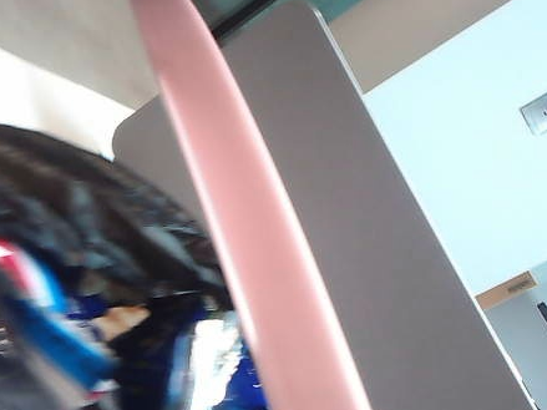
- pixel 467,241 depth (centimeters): 211
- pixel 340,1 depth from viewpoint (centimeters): 421
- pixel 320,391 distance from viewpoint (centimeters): 7
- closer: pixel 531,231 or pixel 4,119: pixel 4,119
